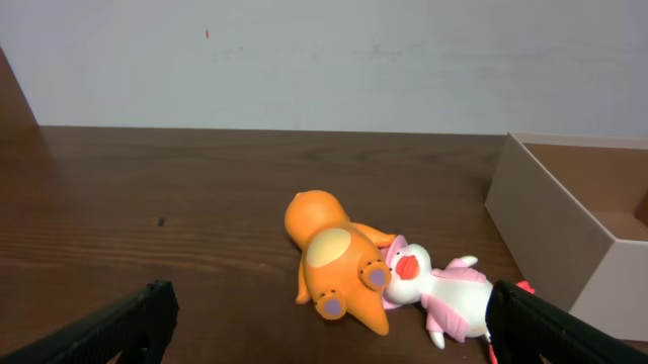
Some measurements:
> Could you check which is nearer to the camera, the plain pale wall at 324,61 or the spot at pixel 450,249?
the spot at pixel 450,249
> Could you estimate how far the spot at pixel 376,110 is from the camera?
59.7 centimeters
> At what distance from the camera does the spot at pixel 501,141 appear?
59.6 centimeters
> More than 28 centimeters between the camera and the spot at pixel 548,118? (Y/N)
Y
